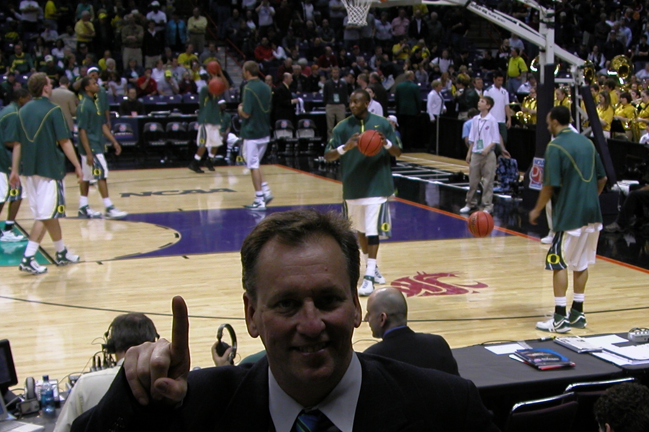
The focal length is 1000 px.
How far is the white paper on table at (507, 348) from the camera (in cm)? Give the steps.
Opposite edges: (487, 350), (530, 346)
True size ≈ 26.7 cm
Size in the image = √((530 - 487)² + (350 - 346)²) = 43 px
Distance from the camera = focal length · true size / size in the image = 1000 · 26.7 / 43 = 620.9 cm
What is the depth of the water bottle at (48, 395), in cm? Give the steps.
Opposite edges: (45, 374), (50, 411)
True size ≈ 18.8 cm
Size in the image = √((50 - 45)² + (411 - 374)²) = 37 px
Distance from the camera = focal length · true size / size in the image = 1000 · 18.8 / 37 = 508.1 cm
